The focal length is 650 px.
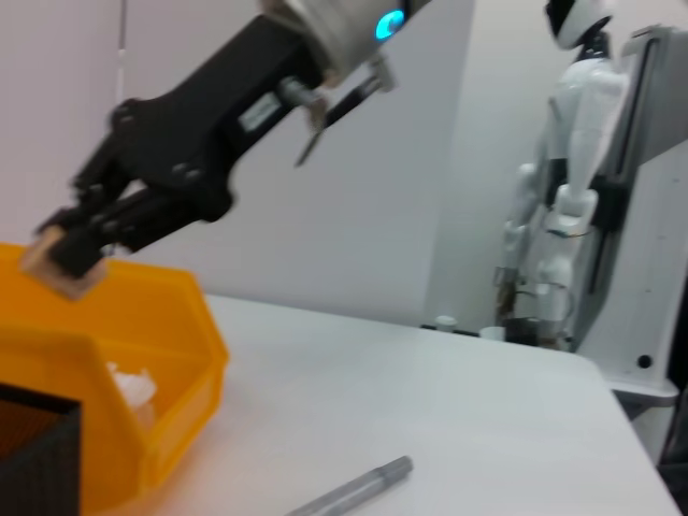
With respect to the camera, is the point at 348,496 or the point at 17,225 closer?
the point at 348,496

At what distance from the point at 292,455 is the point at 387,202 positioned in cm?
38.1

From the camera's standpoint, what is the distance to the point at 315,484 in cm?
44.9

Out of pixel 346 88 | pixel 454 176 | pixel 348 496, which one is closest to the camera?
pixel 348 496

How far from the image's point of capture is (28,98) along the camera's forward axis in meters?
0.625

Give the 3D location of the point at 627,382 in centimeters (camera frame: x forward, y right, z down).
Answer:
(201.0, 88.4, 37.1)

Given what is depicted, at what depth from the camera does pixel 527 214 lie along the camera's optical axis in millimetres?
2257

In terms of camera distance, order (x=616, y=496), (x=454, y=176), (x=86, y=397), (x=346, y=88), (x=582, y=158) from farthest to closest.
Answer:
(x=454, y=176) > (x=582, y=158) > (x=346, y=88) > (x=616, y=496) > (x=86, y=397)

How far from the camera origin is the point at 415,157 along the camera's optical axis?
0.768 meters

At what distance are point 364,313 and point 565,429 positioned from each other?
306 millimetres

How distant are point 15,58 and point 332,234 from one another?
38.2cm

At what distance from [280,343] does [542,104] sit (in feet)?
6.691

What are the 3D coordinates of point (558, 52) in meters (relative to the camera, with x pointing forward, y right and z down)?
(2.383, 0.800, -0.753)

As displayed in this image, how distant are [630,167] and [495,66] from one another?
0.744 m

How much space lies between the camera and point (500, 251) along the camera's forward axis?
8.479ft

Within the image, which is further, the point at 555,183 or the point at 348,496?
the point at 555,183

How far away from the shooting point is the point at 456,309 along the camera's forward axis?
2.687 m

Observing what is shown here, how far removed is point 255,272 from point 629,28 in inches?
77.73

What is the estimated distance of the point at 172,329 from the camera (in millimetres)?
478

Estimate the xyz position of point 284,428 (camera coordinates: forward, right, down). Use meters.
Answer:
(0.518, -0.041, 0.133)

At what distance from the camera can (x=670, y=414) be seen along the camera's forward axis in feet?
6.480

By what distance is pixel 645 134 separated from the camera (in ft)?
6.118

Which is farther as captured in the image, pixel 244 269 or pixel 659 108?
pixel 659 108
